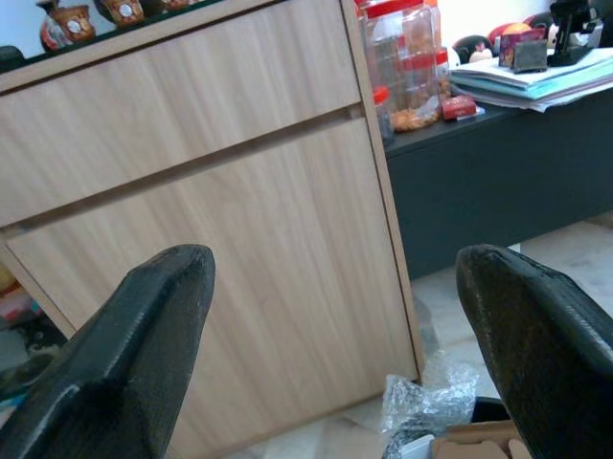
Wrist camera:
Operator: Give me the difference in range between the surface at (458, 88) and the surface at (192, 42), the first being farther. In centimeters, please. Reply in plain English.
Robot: 47.1 cm more distance.
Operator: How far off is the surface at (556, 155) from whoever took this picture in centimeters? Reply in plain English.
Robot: 86.8 cm from the camera.
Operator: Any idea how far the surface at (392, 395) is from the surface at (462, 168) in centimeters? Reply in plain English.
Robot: 50.0 cm or so.
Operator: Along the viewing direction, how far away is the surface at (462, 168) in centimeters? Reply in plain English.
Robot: Estimated at 84.5 cm.
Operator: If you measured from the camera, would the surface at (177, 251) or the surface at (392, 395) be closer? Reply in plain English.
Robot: The surface at (177, 251) is closer to the camera.
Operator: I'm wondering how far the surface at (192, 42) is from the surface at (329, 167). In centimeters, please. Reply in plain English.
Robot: They're about 25.5 cm apart.
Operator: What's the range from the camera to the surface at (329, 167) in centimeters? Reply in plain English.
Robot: I'd estimate 60.6 cm.
